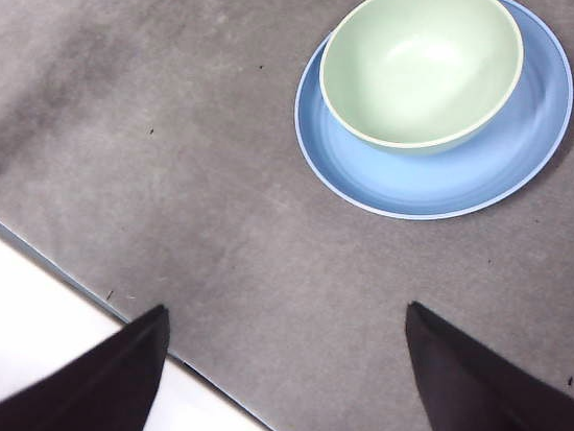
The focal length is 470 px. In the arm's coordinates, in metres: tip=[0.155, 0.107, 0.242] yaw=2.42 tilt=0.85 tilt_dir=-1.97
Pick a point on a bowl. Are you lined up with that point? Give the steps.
Bowl: at (419, 62)
Going straight down, the gripper lands at: (399, 381)
Error right in the picture ~ 0.039 m
Error up in the picture ~ 0.245 m
Picture right, in the arm's axes = (cos(yaw), sin(yaw)) = (cos(2.42), sin(2.42)) = (-0.751, 0.661)
Picture up, in the arm's axes = (-sin(yaw), cos(yaw)) = (-0.661, -0.751)
Move = error right * picture right + error up * picture up = 0.039 * (-0.751, 0.661) + 0.245 * (-0.661, -0.751) = (-0.191, -0.158) m
New position = tip + move = (0.155, 0.107) + (-0.191, -0.158) = (-0.036, -0.051) m
Length of the move = sqrt((-0.191)**2 + (-0.158)**2) = 0.248 m
Lined up (within 0.02 m)? 0.248 >= 0.02, so no
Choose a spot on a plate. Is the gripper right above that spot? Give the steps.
Plate: at (435, 182)
Going straight down, the gripper lands at: (399, 381)
Error right in the picture ~ 0.040 m
Error up in the picture ~ 0.139 m
Picture right, in the arm's axes = (cos(yaw), sin(yaw)) = (cos(2.42), sin(2.42)) = (-0.751, 0.661)
Picture up, in the arm's axes = (-sin(yaw), cos(yaw)) = (-0.661, -0.751)
Move = error right * picture right + error up * picture up = 0.040 * (-0.751, 0.661) + 0.139 * (-0.661, -0.751) = (-0.122, -0.078) m
New position = tip + move = (0.155, 0.107) + (-0.122, -0.078) = (0.033, 0.029) m
Length of the move = sqrt((-0.122)**2 + (-0.078)**2) = 0.145 m
Lined up (within 0.02 m)? 0.145 >= 0.02, so no
